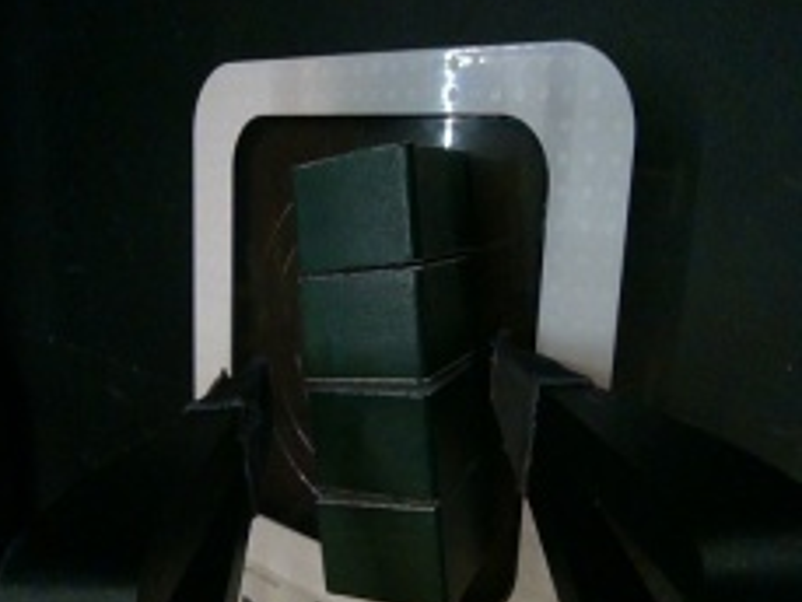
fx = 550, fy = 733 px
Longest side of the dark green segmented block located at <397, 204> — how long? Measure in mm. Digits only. 48
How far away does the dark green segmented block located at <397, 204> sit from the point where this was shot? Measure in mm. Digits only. 135
